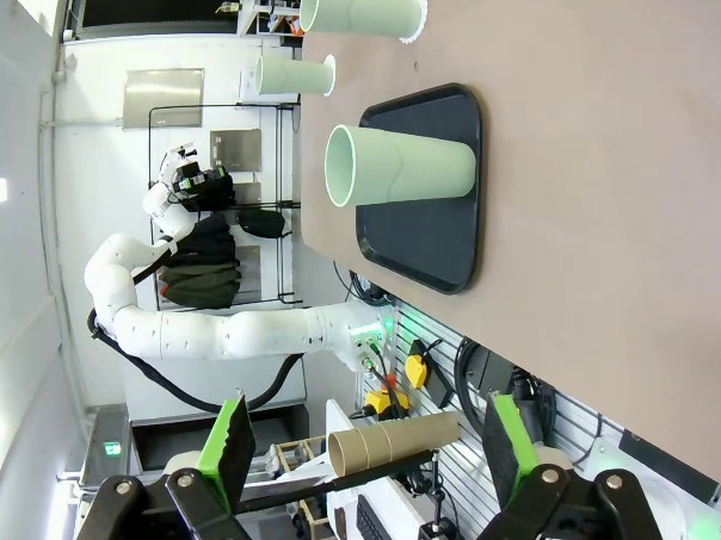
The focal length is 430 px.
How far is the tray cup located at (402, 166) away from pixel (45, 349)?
420.9 cm

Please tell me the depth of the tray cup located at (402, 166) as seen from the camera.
43.0 cm

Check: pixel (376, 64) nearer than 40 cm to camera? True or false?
false

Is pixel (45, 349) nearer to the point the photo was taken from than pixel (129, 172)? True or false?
true

